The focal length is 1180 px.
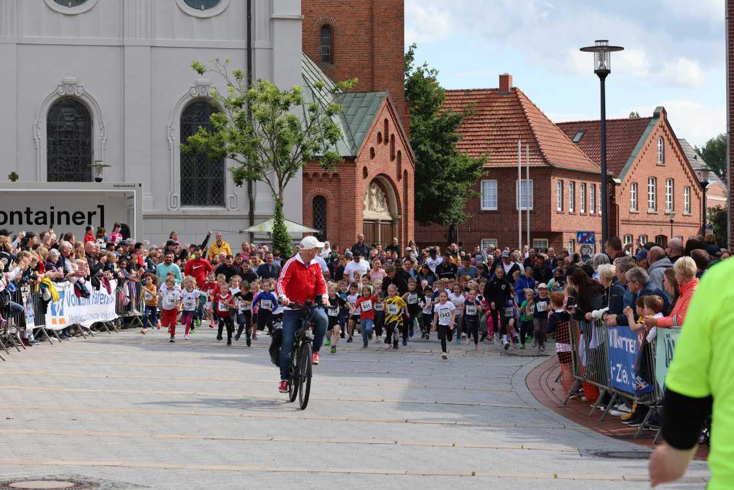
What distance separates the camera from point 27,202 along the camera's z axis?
30305 mm

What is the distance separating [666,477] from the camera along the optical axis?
3.46 m

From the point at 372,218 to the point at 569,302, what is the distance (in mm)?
33719

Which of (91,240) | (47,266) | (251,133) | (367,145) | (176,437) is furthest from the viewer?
(367,145)

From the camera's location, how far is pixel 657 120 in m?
77.9

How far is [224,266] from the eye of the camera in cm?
2561

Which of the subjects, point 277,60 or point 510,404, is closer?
point 510,404

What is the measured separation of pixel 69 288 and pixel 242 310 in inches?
128

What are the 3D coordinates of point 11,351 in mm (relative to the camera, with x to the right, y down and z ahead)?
(-5897, 1757, 19591)

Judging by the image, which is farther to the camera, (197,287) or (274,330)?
(197,287)

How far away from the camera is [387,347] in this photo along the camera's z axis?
22491mm

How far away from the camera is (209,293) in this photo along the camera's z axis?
27.3 metres

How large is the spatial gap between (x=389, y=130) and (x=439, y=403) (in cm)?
3774

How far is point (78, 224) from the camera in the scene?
30593mm

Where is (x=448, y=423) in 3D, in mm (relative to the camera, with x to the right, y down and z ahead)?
(852, 1874, 12356)

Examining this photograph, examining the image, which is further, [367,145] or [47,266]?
[367,145]

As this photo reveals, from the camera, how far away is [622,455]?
34.1ft

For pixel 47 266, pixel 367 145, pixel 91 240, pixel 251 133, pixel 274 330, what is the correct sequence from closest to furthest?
1. pixel 274 330
2. pixel 47 266
3. pixel 91 240
4. pixel 251 133
5. pixel 367 145

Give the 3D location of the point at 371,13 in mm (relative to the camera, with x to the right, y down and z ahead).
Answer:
(203, -10295, 52662)

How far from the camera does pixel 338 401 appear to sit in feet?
46.3

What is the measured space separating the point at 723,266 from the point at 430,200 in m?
55.9

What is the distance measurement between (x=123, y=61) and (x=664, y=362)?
3144cm

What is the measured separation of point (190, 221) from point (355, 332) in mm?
13800
